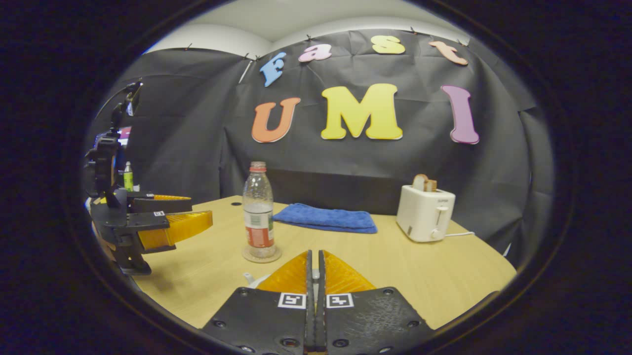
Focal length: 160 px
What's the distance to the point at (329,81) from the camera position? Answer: around 65.6 centimetres
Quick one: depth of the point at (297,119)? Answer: around 71.7 centimetres
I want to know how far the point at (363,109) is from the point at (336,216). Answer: around 50.3 centimetres
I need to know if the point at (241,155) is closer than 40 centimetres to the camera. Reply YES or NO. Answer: NO
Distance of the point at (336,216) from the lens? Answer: around 53.5 centimetres
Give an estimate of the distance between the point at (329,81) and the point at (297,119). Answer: around 29.1 centimetres
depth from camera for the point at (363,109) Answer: around 58.3 centimetres
